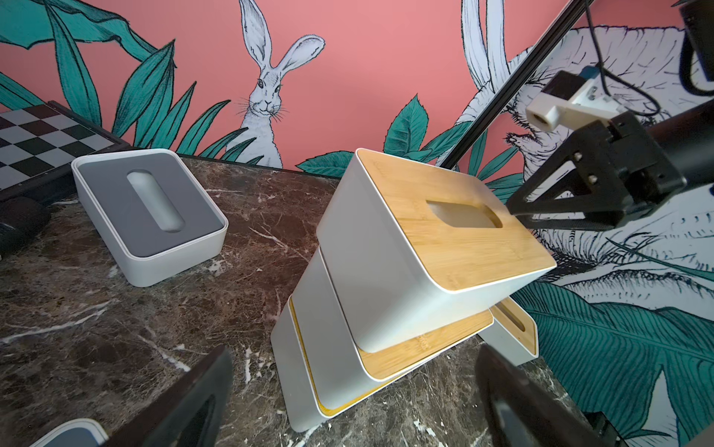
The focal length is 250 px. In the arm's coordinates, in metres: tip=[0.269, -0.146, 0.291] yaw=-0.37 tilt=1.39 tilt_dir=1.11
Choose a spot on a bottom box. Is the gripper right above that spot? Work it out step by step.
Bottom box: pixel (288, 371)
Where the gripper would land: below the picture
Error right in the picture ≈ 0.035 m
Error up in the picture ≈ 0.082 m
Picture right, in the arm's axes = (cos(yaw), sin(yaw)) = (cos(-0.37), sin(-0.37)) = (0.932, -0.362)
Picture up, in the arm's axes = (-sin(yaw), cos(yaw)) = (0.362, 0.932)
Move = error right * picture right + error up * picture up = 0.035 * (0.932, -0.362) + 0.082 * (0.362, 0.932) = (0.062, 0.064) m
Goal = tip + move = (0.269, -0.146) + (0.062, 0.064) = (0.331, -0.082) m
Length of the move = sqrt(0.062^2 + 0.064^2) = 0.089 m
Lined up (within 0.02 m)? 0.089 >= 0.02, so no
